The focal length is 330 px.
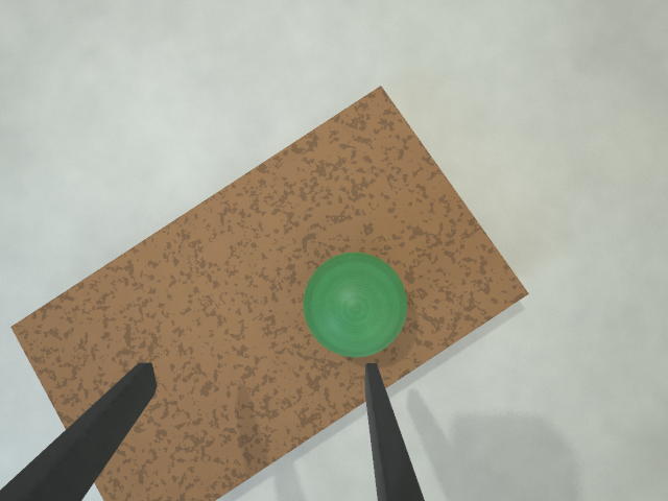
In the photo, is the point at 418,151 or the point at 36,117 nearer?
the point at 418,151

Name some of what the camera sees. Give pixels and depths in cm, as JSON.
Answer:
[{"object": "box", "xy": [248, 307], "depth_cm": 14.8}, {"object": "ball", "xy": [355, 305], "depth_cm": 10.7}]

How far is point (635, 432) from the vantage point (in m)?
0.161

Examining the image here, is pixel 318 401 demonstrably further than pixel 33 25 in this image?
No

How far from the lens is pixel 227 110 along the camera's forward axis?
0.183m

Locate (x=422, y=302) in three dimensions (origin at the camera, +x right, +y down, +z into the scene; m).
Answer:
(0.039, 0.023, 0.145)

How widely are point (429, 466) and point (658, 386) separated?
12.0 cm

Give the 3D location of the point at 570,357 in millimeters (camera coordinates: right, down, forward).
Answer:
(119, 54, 165)

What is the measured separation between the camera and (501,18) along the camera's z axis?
7.10 inches

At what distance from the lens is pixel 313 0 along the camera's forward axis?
18.6 cm

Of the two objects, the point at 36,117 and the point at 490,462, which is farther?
the point at 36,117

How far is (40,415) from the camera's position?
0.571ft

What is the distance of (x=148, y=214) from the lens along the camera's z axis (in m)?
0.180

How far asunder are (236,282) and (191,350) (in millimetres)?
36

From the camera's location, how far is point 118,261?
0.153 m

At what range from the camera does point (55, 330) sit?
0.497 ft

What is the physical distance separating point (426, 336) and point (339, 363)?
1.58 inches

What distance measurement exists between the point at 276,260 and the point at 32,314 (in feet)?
0.383
